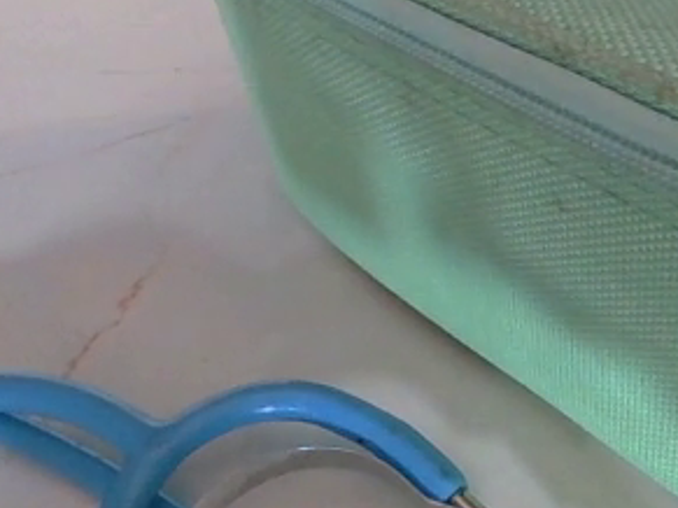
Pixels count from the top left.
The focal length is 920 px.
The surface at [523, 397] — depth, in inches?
~7.5 inches.
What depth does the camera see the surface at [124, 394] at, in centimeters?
~21.7 centimeters.
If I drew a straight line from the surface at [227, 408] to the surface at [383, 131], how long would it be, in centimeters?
~6.3 centimeters.
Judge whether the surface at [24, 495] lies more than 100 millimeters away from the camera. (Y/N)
Y.
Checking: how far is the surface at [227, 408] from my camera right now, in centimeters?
~18.5 centimeters.
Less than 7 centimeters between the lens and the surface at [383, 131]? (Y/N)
N.
